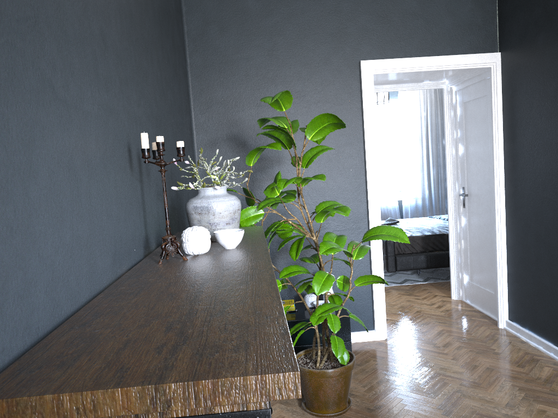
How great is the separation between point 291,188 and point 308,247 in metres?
1.00

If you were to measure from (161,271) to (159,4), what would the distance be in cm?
183

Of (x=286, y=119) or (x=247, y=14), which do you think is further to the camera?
(x=247, y=14)

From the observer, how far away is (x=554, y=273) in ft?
11.1

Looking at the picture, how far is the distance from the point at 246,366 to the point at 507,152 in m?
3.77

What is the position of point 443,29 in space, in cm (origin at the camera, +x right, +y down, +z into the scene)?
(132, -150, 386)

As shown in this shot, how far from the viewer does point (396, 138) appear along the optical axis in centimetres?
893

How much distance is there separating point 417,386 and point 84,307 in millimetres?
2595

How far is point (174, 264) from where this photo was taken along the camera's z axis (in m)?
1.59

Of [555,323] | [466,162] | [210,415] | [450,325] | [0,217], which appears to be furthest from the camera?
[466,162]

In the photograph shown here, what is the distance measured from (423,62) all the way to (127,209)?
3.00 meters

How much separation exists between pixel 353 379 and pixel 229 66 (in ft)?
8.23

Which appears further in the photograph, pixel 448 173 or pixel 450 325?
pixel 448 173

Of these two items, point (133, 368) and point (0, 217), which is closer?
point (133, 368)

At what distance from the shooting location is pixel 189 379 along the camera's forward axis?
0.67 m

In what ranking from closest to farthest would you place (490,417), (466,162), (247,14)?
(490,417) < (247,14) < (466,162)

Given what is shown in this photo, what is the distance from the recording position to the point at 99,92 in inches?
56.3

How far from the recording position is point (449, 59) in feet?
12.6

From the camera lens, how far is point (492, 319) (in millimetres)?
4334

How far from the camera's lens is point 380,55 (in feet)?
12.6

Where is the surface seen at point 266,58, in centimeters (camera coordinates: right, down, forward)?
(-10, -124, 380)

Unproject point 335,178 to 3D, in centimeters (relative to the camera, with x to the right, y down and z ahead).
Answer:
(46, -31, 391)

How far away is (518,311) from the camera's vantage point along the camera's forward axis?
12.8 feet
